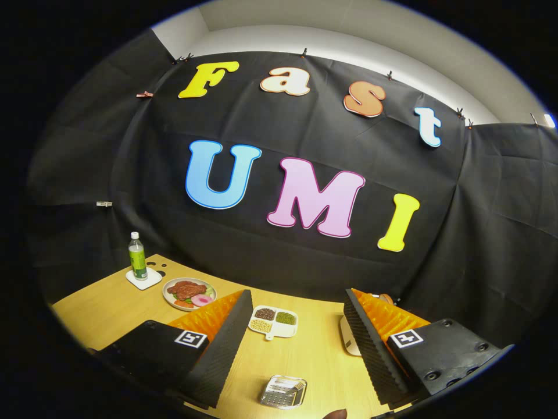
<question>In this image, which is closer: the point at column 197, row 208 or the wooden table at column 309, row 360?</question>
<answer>the wooden table at column 309, row 360</answer>
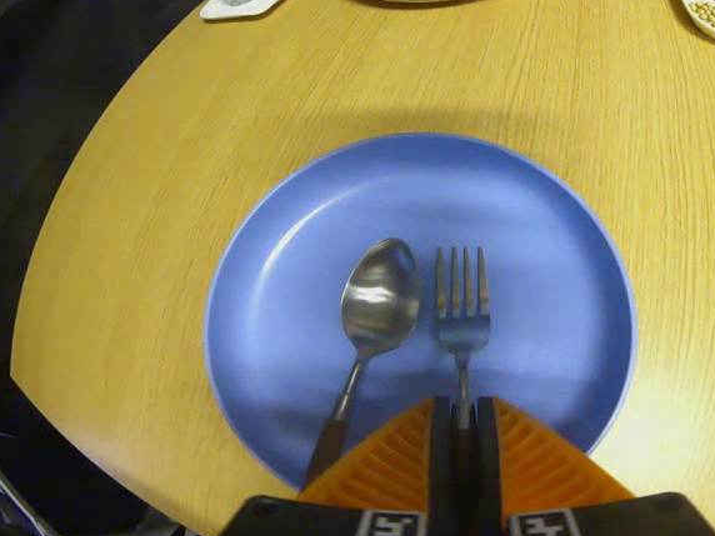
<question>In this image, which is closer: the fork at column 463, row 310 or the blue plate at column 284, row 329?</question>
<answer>the fork</answer>
